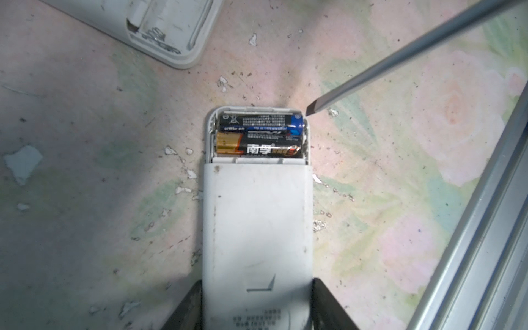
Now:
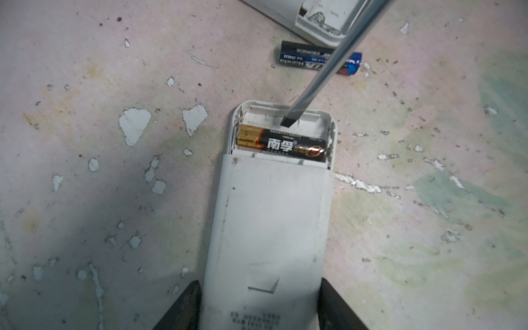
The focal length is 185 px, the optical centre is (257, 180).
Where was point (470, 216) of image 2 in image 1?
[328, 205]
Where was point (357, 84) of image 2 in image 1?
[216, 99]
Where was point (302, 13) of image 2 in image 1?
[133, 29]
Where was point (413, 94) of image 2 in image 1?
[269, 104]
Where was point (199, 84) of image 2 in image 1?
[23, 119]
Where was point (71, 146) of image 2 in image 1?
out of view
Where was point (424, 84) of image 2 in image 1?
[278, 93]
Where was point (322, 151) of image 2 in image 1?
moved
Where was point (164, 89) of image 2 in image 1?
out of view
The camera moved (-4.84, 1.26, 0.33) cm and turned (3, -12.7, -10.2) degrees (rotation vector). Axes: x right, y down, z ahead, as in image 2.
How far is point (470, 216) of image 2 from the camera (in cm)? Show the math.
Match in image 1: (328, 205)
Lens distortion: small
With the camera's turn undone = (328, 205) rotated by (-3, 12.7, 10.2) degrees = (374, 236)
Disparity in x = 374 - 470 = -96 px
Pixels from centre = 374 - 257 = 117 px
Depth = (focal length × move right - pixels from centre × move ahead) / disparity = (185 × (-4.84) - 117 × 0.33) / (-96) = (-895.4 - 38.61) / (-96) = -934.01 / (-96) = 9.7 cm
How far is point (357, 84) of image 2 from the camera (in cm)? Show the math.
Match in image 1: (216, 99)
Lens distortion: small, but non-square pixels can throw off triangulation
Depth ≈ 10.4 cm
